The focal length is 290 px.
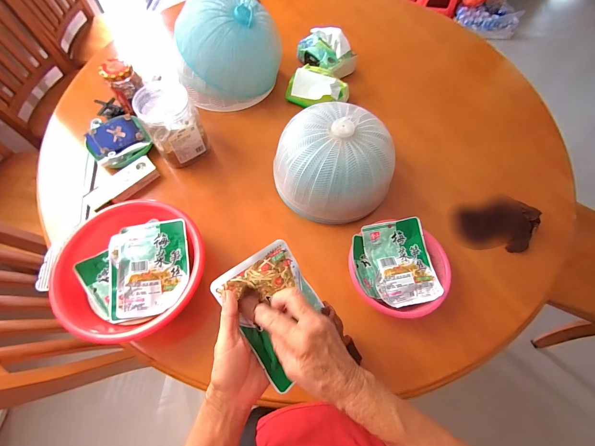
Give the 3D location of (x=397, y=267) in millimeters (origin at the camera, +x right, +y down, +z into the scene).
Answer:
(173, 78, 497)

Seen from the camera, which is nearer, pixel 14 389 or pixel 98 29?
pixel 14 389

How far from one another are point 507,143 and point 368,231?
436mm

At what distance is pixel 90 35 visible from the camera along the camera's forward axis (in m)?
1.340

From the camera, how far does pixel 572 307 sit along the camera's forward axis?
86.3 cm

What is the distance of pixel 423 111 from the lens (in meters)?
0.715

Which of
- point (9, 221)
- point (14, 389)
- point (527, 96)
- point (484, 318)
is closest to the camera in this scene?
point (14, 389)

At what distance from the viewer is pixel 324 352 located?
28.0 cm

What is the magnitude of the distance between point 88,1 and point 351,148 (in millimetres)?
1730

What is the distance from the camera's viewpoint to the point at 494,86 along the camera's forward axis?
74.1 centimetres

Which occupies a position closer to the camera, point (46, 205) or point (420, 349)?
point (420, 349)

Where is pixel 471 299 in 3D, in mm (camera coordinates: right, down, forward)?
(317, 139, 522)

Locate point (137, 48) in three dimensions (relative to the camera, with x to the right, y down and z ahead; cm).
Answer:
(-95.0, -104.1, 170.4)

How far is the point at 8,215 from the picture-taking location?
1048mm

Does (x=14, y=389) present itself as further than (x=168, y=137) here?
No

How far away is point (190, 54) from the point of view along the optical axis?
61.1cm

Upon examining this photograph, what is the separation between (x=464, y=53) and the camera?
0.772 metres

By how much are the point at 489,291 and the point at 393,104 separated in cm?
48.6

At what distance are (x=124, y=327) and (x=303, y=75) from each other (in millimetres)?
614

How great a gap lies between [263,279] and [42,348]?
0.470 metres

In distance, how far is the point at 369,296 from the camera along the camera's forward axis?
0.469m

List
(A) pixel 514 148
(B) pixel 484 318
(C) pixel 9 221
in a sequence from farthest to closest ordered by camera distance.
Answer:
(C) pixel 9 221, (A) pixel 514 148, (B) pixel 484 318

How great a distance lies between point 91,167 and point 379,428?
2.321 ft
